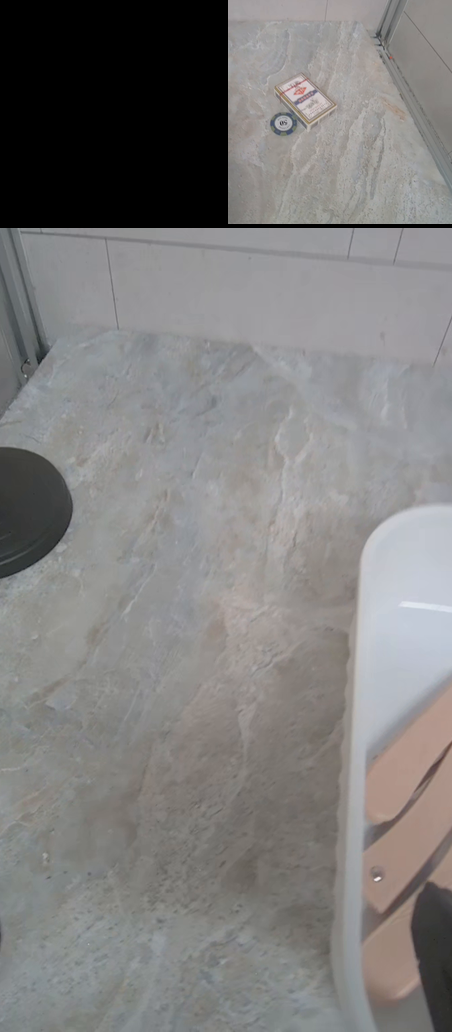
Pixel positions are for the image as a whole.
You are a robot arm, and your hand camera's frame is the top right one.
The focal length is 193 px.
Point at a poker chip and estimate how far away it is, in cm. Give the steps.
Pixel: (283, 123)
Endpoints: (269, 124), (296, 124)
Size in the image = 296 − 269 = 27 px
Real size ≈ 4.1 cm
Distance from the camera = focal length × real size / size in the image = 193 × 4.1 / 27 = 29.3 cm
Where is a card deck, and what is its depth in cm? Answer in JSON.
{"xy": [305, 100], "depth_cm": 30.4}
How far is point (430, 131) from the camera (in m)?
0.36
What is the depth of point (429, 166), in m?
0.28
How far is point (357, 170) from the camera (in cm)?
27.2
